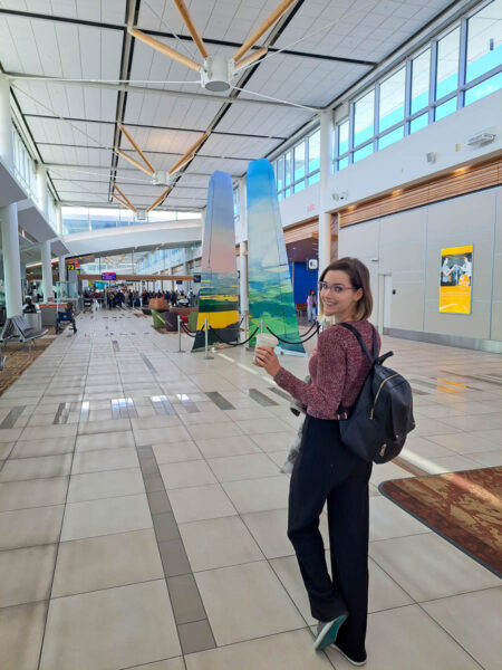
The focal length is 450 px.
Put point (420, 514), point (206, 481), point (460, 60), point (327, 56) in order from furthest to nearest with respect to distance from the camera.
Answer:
1. point (327, 56)
2. point (460, 60)
3. point (206, 481)
4. point (420, 514)

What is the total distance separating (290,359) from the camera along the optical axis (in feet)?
36.5

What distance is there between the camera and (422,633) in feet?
7.14

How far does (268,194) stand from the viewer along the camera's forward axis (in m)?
11.7

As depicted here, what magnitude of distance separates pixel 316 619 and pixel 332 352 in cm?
130

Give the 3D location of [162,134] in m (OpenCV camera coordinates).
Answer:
(-4.29, -9.69, 21.83)

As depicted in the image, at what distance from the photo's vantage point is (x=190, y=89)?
17.1 m

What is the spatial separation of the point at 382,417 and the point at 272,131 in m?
22.7

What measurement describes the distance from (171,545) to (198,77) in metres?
16.8

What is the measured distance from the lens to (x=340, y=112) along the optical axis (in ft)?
60.9

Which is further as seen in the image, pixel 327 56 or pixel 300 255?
pixel 300 255

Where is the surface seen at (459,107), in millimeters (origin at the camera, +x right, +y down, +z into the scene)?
(5762, -6287, 12492)

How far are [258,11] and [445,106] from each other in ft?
19.4

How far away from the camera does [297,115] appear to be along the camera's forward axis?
20.1 metres

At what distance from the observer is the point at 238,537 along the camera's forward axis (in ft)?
9.98

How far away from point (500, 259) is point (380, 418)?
1201cm

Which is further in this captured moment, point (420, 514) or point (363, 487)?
point (420, 514)

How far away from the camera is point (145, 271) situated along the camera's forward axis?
7038 cm

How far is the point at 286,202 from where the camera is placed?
23656 millimetres

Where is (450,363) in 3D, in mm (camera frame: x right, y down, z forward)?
(4614, 659, 10453)

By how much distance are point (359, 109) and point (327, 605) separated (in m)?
18.8

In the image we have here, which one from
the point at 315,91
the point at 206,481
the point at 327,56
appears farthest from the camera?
the point at 315,91

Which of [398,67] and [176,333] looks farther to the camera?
[176,333]
